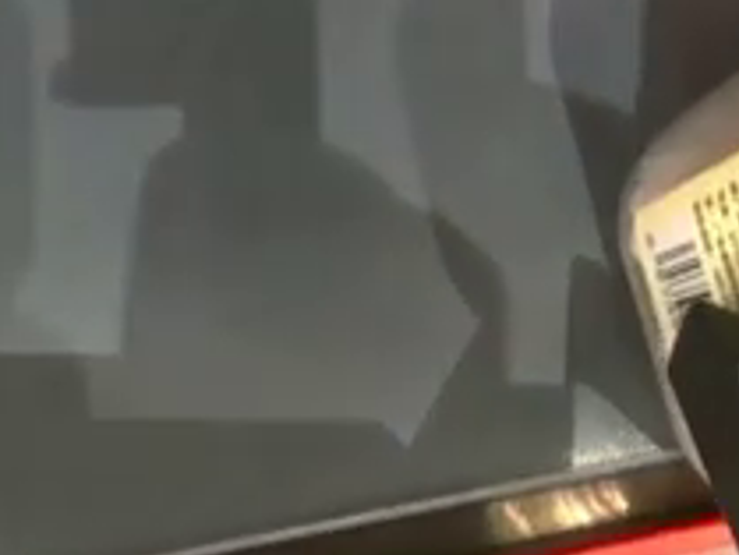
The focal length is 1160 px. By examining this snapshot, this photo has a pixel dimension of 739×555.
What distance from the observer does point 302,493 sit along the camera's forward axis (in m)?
0.148

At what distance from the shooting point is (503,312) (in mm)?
156

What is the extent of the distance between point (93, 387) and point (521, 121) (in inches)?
2.63

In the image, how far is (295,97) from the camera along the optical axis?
157 millimetres

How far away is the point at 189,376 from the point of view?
0.147 metres

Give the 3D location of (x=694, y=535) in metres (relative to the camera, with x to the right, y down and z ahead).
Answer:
(0.041, 0.034, 0.157)

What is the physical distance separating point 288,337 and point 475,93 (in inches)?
1.63

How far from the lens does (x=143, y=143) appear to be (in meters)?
0.152

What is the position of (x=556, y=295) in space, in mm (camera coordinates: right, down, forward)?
(23, 3, 158)

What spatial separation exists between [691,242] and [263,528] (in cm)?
6.1

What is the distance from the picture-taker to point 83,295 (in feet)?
0.480

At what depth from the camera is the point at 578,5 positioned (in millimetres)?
166

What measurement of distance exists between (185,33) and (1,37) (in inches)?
0.97

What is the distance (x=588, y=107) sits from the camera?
164mm

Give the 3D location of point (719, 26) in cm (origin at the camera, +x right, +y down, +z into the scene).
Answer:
(4.5, -3.3, 16.9)

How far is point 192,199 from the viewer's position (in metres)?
0.152

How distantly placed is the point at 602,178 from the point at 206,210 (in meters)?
0.053
